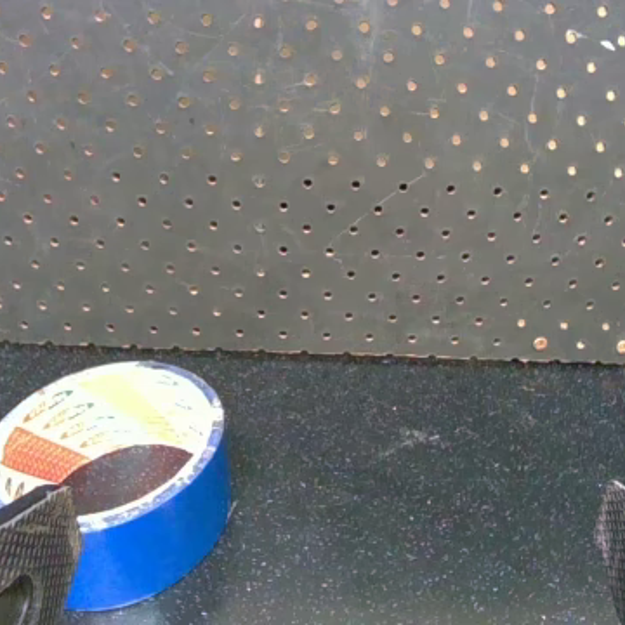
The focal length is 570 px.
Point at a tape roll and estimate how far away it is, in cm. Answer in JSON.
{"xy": [111, 433], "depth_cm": 26.9}
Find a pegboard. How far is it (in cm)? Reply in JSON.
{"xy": [533, 181], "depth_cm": 30.3}
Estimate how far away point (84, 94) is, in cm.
28.6
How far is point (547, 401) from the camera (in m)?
0.321
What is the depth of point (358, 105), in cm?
28.7
